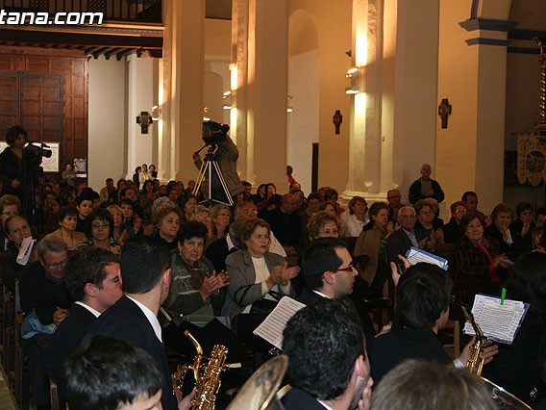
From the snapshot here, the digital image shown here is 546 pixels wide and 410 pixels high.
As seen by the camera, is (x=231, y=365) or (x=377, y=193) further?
(x=377, y=193)

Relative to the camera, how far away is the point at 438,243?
8.72 m

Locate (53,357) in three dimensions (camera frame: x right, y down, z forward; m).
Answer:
(-1.15, 0.80, 3.90)

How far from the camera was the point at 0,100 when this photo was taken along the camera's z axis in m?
25.8

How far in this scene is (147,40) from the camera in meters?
23.4

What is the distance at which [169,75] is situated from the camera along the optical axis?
840 inches

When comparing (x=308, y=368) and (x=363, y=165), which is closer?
(x=308, y=368)

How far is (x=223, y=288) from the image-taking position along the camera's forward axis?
19.9 feet

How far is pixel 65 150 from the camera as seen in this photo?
87.4 ft

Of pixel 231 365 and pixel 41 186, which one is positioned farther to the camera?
pixel 41 186

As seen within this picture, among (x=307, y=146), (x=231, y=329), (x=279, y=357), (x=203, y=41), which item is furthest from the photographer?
(x=307, y=146)

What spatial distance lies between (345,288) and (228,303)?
204 cm

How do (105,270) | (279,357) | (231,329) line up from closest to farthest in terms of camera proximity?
(279,357)
(105,270)
(231,329)

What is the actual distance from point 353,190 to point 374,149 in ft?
2.44

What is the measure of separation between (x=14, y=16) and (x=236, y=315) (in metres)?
19.2

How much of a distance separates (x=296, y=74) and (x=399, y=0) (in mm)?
13604

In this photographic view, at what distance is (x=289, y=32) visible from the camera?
77.8ft

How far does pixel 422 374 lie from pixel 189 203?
28.0 feet

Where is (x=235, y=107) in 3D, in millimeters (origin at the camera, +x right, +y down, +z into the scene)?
(-805, -2067, 15839)

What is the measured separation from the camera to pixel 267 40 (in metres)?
14.2

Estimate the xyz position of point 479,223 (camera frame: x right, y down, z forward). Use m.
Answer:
(2.04, 0.19, 7.42)

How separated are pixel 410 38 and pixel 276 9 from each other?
4250 mm

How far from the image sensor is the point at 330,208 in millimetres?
10341
